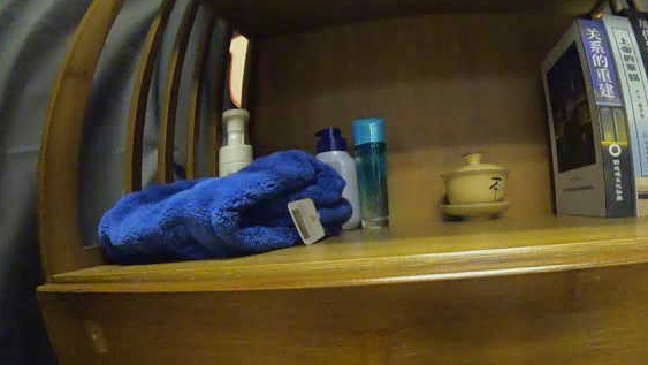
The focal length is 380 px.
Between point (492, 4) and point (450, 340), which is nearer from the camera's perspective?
point (450, 340)

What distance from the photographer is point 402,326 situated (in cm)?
14.5

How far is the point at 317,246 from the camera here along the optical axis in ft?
0.830

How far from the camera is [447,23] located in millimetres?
552

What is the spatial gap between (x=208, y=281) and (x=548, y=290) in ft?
0.530

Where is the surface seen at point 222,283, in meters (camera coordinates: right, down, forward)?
(-0.052, 0.053, 0.177)

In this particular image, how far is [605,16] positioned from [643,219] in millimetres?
276

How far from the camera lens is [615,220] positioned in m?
0.239

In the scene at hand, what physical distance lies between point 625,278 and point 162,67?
0.479 m

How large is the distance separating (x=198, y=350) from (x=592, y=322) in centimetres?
19.5

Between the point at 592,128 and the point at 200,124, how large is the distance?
1.508 ft

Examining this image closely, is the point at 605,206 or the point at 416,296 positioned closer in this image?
the point at 416,296

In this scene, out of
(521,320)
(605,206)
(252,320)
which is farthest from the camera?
(605,206)

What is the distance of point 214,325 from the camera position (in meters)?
0.173

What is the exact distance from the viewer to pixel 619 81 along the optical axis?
0.285 metres

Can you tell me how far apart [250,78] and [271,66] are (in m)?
0.045

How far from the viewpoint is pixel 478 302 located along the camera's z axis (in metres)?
0.137

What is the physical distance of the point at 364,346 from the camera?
5.85 inches

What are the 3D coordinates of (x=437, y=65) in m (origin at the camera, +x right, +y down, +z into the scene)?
(0.160, -0.216, 0.547)

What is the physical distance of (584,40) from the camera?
12.18 inches

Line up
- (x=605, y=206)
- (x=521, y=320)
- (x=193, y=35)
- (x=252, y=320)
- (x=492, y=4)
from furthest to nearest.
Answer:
(x=492, y=4)
(x=193, y=35)
(x=605, y=206)
(x=252, y=320)
(x=521, y=320)

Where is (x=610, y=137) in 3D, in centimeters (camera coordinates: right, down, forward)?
(26.4, -6.6, 28.6)

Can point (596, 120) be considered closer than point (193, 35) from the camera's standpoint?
Yes
